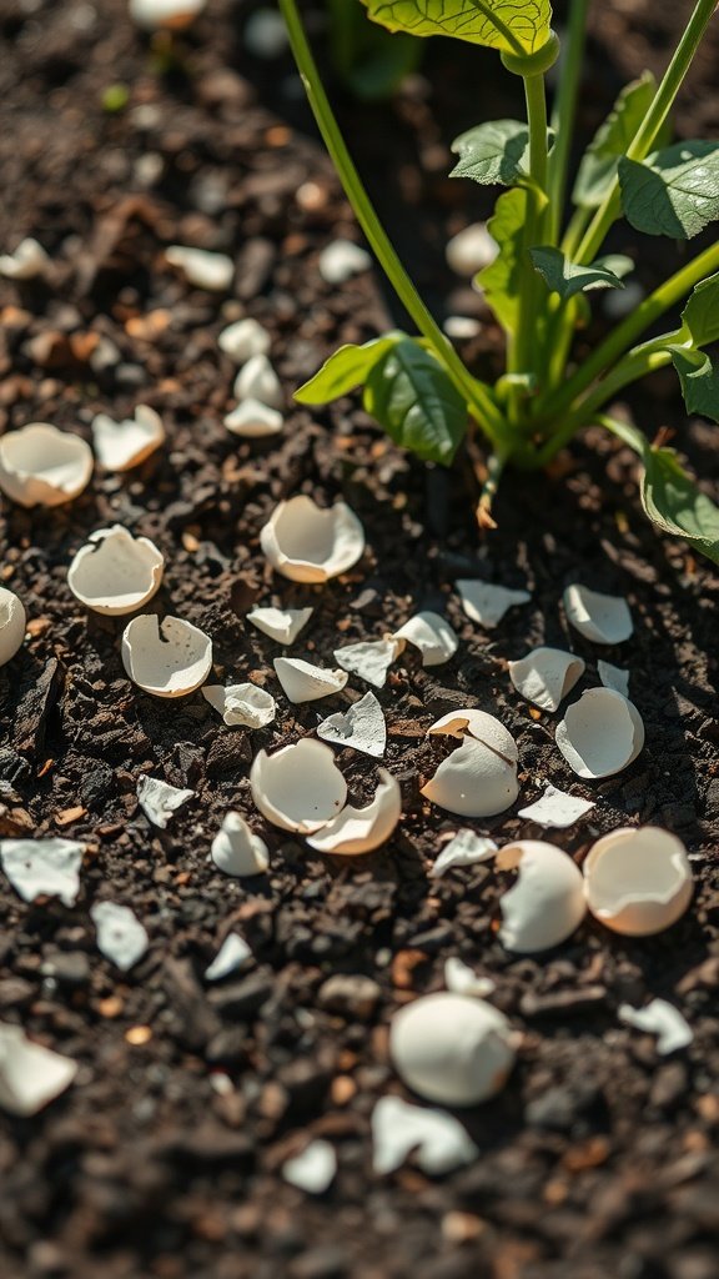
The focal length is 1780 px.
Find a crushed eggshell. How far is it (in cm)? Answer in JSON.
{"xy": [638, 881], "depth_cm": 65.8}
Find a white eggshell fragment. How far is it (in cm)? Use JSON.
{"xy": [452, 1049], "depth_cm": 60.6}
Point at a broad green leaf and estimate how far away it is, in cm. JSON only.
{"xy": [506, 259], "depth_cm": 72.4}
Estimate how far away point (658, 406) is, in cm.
83.8
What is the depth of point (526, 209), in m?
0.700
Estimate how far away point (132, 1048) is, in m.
0.630
